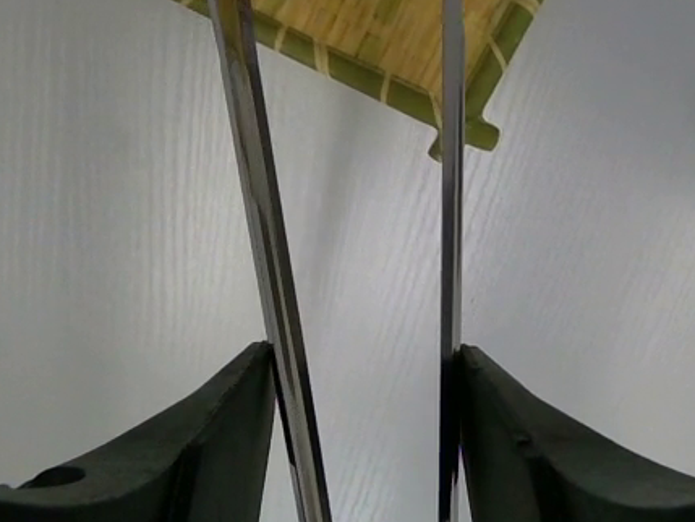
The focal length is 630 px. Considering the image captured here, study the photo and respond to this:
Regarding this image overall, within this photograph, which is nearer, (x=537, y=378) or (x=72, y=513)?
(x=72, y=513)

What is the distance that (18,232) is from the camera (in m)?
0.25

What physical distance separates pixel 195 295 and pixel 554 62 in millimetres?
167

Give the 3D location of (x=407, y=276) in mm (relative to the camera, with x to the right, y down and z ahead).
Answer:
(25, 6, 260)

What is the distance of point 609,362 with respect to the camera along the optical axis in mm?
277

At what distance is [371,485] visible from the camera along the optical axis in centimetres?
30.9

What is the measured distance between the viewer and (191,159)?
0.24 metres

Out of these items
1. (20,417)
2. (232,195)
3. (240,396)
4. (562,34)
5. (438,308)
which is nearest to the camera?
(240,396)

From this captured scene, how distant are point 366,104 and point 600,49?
85 millimetres

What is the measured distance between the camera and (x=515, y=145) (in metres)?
0.24

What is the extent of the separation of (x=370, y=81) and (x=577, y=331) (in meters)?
0.14

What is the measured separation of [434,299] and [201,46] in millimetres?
132

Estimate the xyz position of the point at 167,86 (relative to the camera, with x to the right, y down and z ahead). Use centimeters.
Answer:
(-6.4, -6.2, 22.9)

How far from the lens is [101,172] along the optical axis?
0.24 m

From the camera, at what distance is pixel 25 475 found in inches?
12.18

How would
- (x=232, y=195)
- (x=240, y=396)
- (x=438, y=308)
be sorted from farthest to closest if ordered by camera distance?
(x=438, y=308), (x=232, y=195), (x=240, y=396)

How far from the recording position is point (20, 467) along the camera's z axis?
30.7 centimetres

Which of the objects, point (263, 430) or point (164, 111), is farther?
point (164, 111)

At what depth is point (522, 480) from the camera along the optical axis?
0.268 ft

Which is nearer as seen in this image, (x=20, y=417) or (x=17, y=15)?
(x=17, y=15)

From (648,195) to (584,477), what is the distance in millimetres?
202

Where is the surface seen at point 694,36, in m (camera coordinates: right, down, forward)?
(0.123, -0.079, 0.218)

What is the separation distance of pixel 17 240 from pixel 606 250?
0.778 ft
